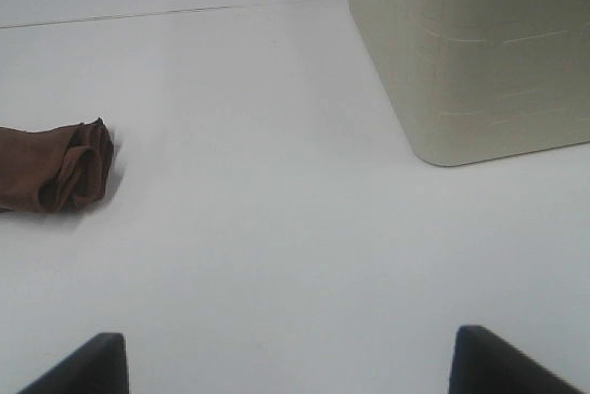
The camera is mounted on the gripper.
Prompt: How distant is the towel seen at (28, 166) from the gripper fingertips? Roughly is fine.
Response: 43 cm

